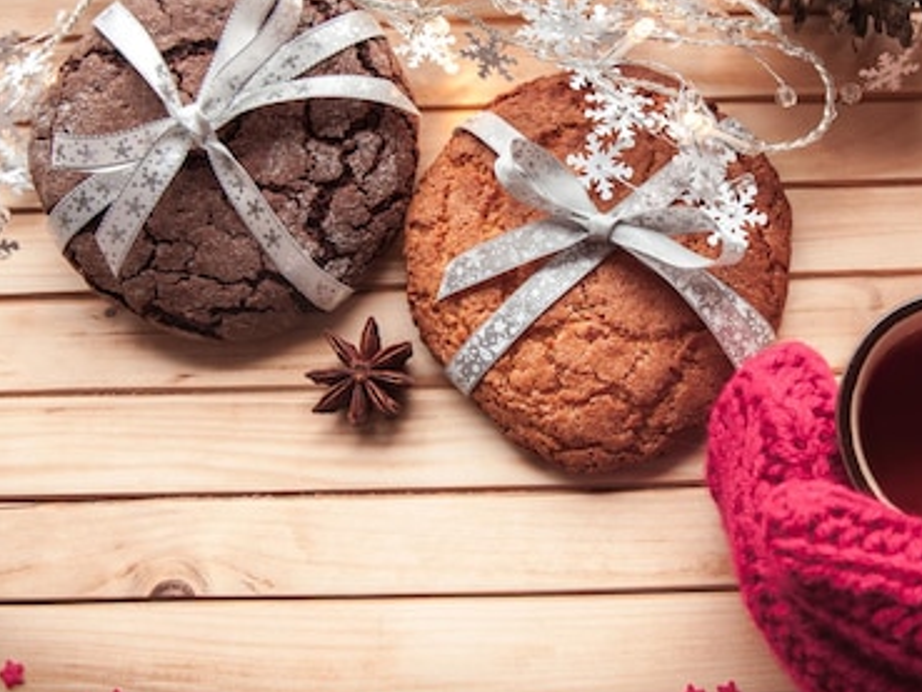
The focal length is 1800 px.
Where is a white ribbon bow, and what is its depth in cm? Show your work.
Position in the image: (196, 123)
Endpoints: (58, 241), (368, 13)
Size in the image = sqrt((368 - 58)^2 + (241 - 13)^2) = 385 px
Actual size: about 9.5 cm
Distance from the camera = focal length * actual size / size in the image = 1800 * 9.5 / 385 = 44.4 cm
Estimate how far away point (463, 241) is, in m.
0.448
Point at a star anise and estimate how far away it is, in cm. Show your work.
Position in the image: (363, 375)
Endpoints: (318, 413), (411, 343)
Size in the image = sqrt((411 - 318)^2 + (413 - 343)^2) = 116 px
Actual size: about 2.9 cm
Distance from the camera = focal length * actual size / size in the image = 1800 * 2.9 / 116 = 45.0 cm
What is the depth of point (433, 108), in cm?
47.7
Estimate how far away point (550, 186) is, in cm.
43.9
